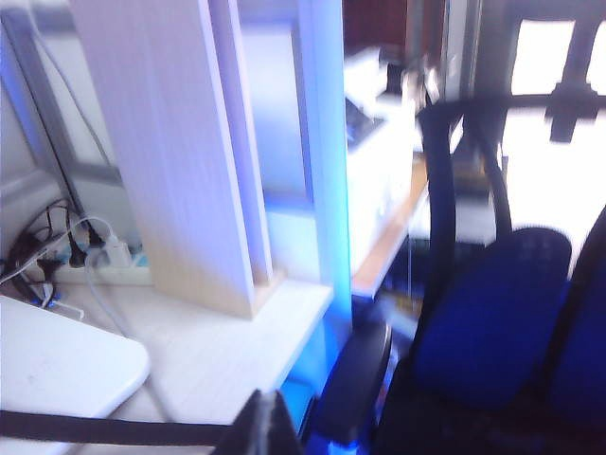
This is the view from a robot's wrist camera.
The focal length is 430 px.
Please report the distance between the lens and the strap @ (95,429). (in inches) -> 18.6 inches
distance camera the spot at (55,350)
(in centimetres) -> 57.6 centimetres
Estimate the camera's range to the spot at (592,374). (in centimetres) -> 73.2 centimetres
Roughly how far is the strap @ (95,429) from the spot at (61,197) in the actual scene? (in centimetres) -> 57.1 centimetres
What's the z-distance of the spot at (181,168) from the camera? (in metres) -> 0.608 metres
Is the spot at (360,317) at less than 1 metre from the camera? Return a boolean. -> True
